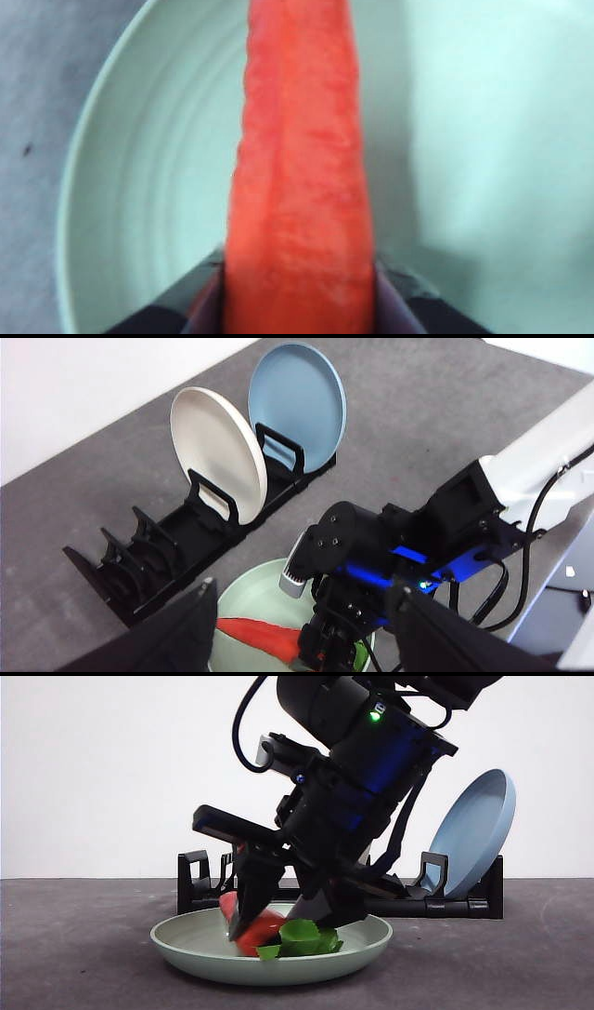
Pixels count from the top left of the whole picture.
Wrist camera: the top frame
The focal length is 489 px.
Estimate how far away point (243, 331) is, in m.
0.106
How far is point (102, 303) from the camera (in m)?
0.146
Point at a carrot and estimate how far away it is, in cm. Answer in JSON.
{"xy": [299, 180], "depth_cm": 11.2}
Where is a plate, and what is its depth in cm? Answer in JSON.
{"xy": [484, 124], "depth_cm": 14.3}
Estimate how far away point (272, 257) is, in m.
0.106
